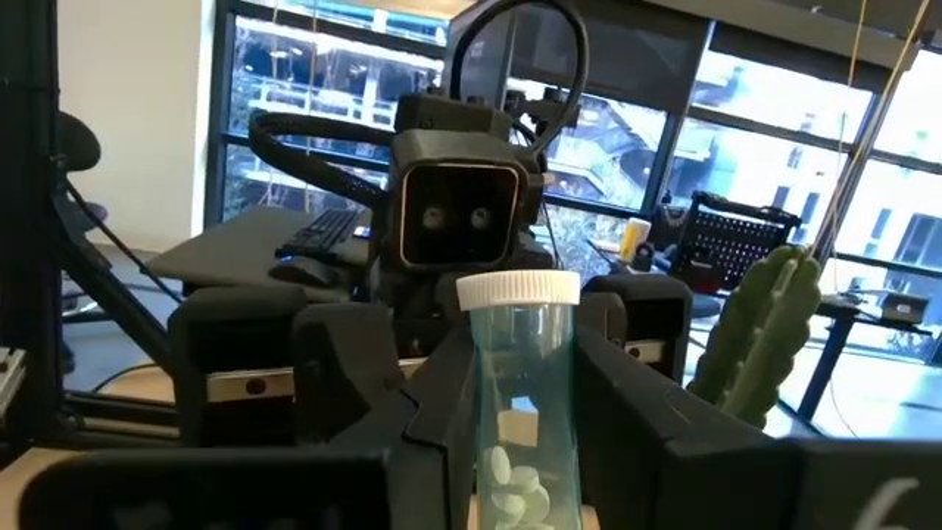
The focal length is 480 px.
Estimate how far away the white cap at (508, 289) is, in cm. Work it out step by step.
Physical size: about 2.7 cm
Edge pixels: (458, 292), (579, 285)
Size in pixels = sqrt((579 - 458)^2 + (292 - 285)^2) = 121 px
Distance from the camera = focal length * physical size / size in pixels = 480 * 2.7 / 121 = 10.7 cm
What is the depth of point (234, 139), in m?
3.230
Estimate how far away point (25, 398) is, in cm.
46.0
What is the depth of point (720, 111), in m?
3.320
